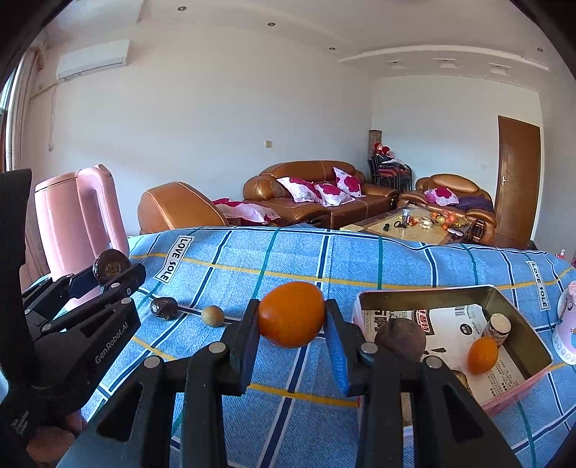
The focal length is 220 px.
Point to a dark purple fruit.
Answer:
(400, 337)

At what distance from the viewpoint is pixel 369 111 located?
362.4cm

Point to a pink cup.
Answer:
[567, 324]

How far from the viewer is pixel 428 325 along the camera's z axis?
8.26 inches

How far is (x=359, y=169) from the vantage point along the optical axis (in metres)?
3.784

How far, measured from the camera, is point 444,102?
2568 mm

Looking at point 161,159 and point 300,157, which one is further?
point 300,157

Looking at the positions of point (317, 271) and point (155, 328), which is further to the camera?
point (317, 271)

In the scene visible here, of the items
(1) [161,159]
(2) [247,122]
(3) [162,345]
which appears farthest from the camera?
(2) [247,122]

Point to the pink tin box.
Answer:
(518, 317)

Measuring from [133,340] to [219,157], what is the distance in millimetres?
2333

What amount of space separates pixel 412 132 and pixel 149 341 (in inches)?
177.25

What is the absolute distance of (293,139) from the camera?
2727 mm

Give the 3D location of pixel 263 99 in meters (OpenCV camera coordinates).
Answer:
(-0.327, -1.817, 2.262)

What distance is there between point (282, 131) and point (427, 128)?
8.867 ft

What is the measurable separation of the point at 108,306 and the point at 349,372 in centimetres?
13.3

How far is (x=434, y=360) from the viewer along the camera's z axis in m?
0.064

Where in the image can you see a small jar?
(499,324)

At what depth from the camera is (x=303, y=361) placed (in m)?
0.191

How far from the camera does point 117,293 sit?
0.350 feet

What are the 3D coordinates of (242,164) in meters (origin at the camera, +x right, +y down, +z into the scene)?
(-0.549, -0.962, 2.388)
